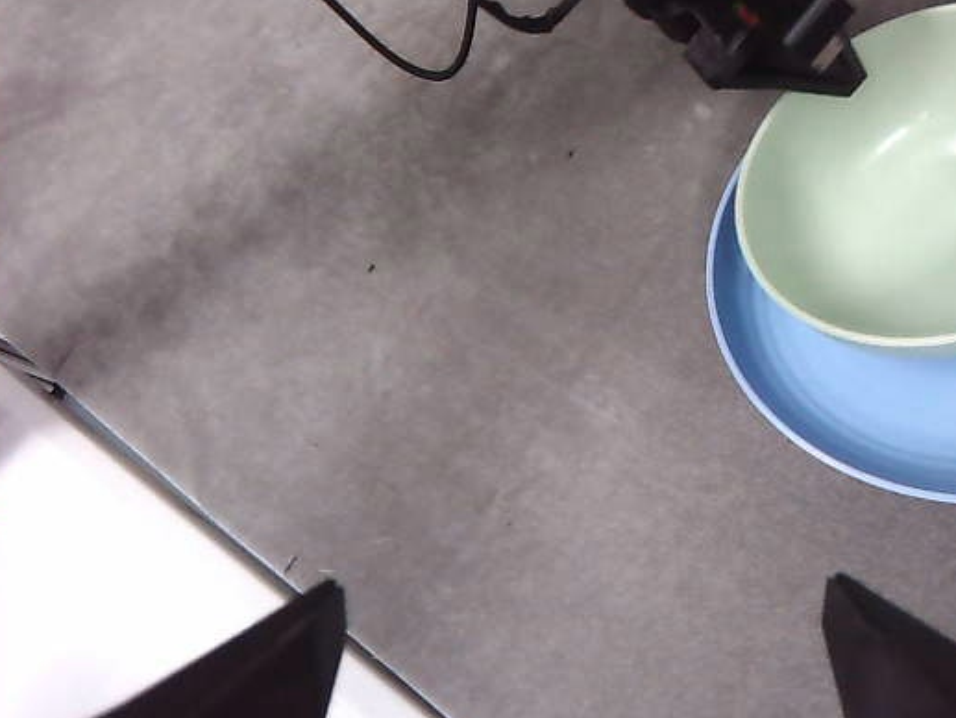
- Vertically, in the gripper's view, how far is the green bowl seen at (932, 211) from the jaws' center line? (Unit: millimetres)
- up by 20mm
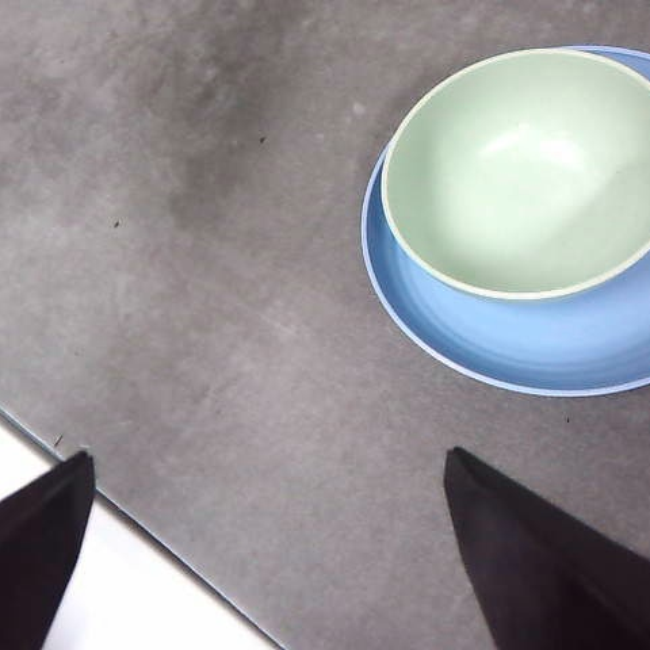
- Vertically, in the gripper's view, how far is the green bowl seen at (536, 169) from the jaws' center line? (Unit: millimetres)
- up by 26mm
